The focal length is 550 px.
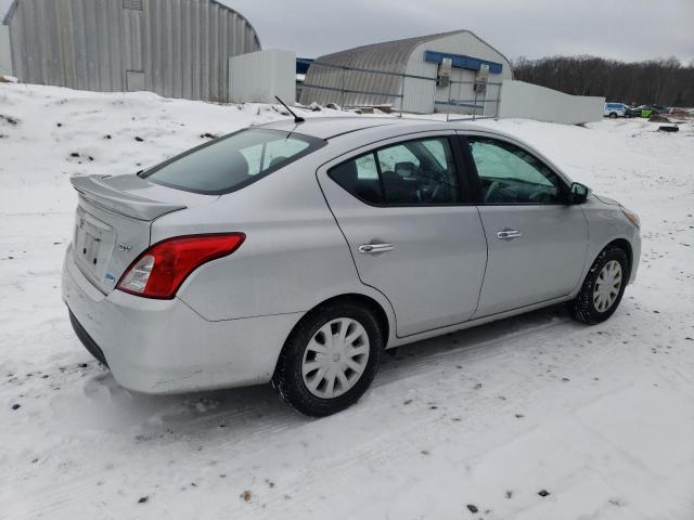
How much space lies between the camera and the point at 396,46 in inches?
1150

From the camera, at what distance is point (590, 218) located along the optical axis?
14.0 feet

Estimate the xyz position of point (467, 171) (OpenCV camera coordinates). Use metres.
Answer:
(0.78, -0.57, 3.59)

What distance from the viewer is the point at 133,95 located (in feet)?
40.1

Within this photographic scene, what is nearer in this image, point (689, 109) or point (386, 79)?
point (386, 79)

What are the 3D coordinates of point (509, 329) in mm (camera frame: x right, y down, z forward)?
(1296, 559, 4430)

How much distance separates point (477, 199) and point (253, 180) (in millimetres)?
1528

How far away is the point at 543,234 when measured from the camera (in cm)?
391

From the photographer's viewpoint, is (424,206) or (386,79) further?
(386,79)

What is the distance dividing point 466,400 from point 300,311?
1243 millimetres

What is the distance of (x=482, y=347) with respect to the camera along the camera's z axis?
407 centimetres

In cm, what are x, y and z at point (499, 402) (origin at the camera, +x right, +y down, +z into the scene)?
(91, 85, 330)

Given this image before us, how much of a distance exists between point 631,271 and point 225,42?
17.0 meters

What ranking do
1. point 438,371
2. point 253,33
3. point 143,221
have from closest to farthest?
1. point 143,221
2. point 438,371
3. point 253,33

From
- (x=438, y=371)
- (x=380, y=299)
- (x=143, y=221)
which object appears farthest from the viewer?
(x=438, y=371)

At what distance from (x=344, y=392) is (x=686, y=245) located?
255 inches

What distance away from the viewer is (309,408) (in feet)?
9.71

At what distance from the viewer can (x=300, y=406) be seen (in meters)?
2.93

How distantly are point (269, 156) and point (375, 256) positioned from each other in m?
0.82

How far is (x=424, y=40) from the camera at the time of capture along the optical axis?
27.6 m

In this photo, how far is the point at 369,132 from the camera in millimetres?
3262

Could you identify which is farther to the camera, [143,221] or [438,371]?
[438,371]

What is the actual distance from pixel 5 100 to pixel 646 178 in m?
15.7
